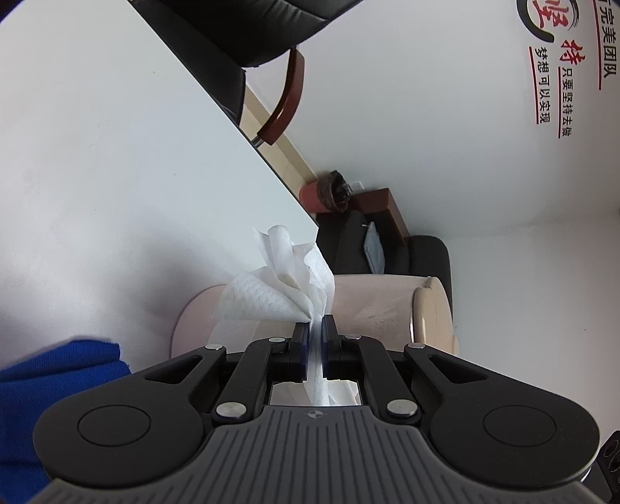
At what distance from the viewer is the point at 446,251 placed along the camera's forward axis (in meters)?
2.127

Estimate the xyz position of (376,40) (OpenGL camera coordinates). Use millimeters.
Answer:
(280, 1020, -1082)

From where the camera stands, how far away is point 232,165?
1.137 feet

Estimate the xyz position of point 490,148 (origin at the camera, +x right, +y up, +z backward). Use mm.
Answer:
(1058, 660, -1469)

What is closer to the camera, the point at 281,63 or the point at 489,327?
the point at 281,63

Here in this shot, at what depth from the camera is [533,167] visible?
58.26 inches

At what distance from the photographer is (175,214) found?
0.267 meters

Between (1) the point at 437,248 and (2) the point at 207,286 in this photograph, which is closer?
(2) the point at 207,286

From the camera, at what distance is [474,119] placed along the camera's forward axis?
133.4cm

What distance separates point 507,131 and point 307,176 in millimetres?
1349

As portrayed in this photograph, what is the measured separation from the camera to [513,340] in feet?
5.434

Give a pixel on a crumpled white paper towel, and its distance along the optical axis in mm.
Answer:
(278, 287), 138 mm

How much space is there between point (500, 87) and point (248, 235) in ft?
5.071

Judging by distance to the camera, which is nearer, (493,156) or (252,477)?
(252,477)

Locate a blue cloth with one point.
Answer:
(58, 380)

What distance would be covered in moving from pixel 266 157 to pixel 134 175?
150.0 cm

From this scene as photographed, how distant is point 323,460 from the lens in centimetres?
5.0

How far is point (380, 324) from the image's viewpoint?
0.143 m

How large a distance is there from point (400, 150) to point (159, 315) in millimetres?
1703
